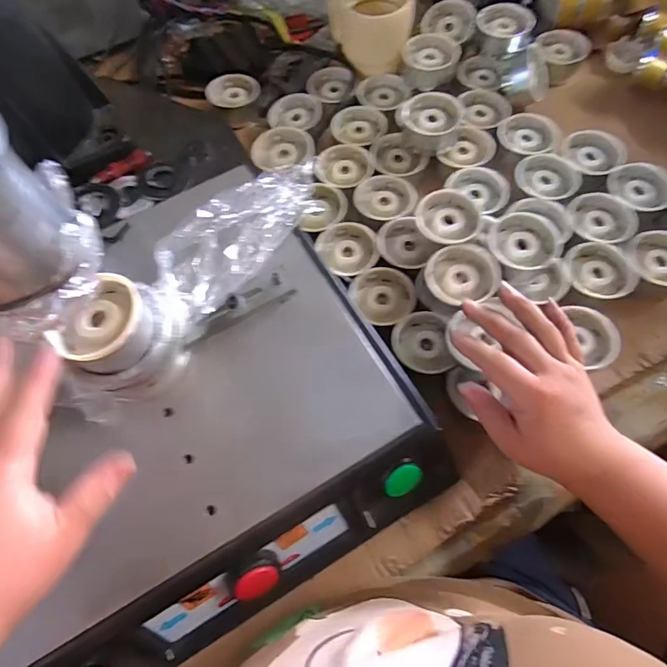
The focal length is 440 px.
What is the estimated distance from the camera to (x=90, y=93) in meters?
0.48

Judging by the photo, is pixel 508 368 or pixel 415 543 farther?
pixel 415 543

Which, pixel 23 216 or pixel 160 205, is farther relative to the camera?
pixel 160 205

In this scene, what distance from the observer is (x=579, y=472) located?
0.33m

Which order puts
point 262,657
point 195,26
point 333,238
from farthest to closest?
point 195,26 > point 333,238 > point 262,657

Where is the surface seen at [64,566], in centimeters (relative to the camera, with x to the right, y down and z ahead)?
(-15.3, 13.3, 24.9)

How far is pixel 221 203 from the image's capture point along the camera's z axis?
0.43 metres

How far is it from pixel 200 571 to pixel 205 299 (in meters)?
0.21

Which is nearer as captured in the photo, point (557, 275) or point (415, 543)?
point (415, 543)

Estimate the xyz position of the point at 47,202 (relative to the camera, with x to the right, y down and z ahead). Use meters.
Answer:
(-0.145, -0.066, 0.222)

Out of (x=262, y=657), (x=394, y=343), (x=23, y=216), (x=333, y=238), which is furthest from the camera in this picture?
(x=333, y=238)

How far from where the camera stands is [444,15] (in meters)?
0.61

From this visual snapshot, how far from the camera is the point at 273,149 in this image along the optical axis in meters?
0.52

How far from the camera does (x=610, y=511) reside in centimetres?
32.8

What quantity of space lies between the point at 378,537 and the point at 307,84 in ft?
1.88

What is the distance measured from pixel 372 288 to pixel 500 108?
1.042 ft

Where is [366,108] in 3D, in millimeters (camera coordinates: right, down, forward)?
(43, -298, 578)

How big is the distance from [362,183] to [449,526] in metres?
0.39

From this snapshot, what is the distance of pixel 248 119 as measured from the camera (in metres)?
0.62

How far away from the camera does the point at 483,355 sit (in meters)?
0.35

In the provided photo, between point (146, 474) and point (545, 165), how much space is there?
55.1cm

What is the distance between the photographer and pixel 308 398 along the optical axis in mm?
381

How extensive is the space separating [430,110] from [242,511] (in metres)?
0.48
